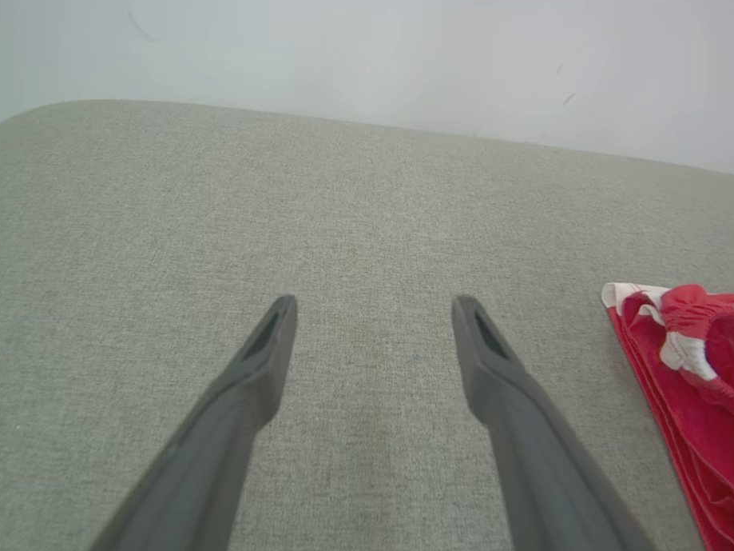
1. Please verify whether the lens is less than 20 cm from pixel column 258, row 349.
yep
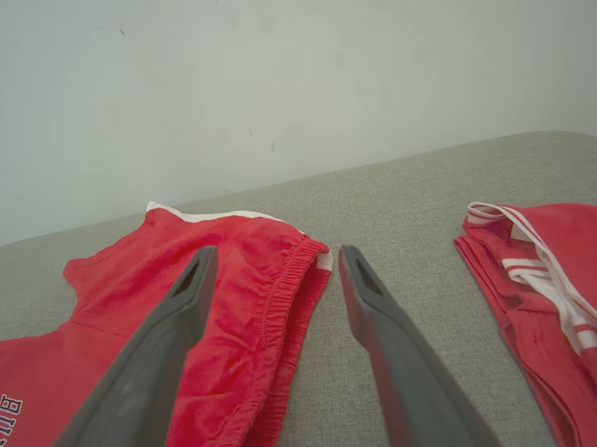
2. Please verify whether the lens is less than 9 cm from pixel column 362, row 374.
nope
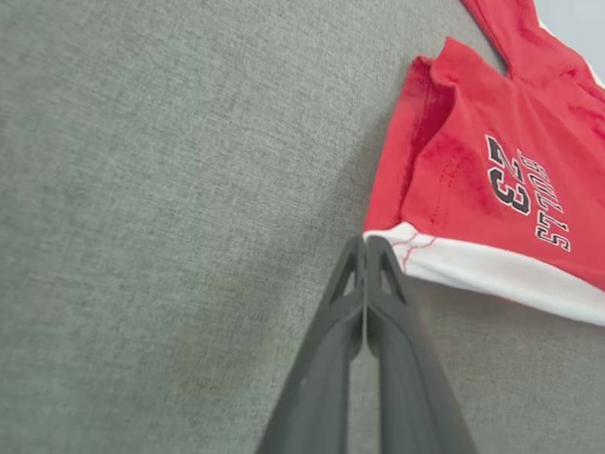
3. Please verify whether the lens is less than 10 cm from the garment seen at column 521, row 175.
nope
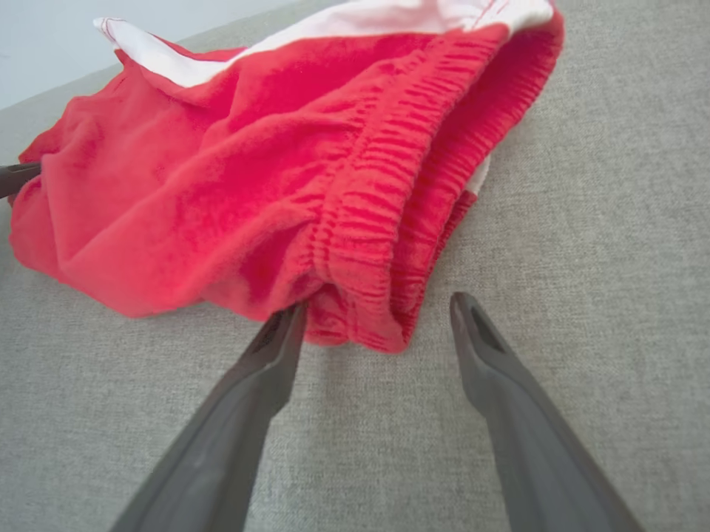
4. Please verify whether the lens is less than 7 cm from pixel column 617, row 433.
nope
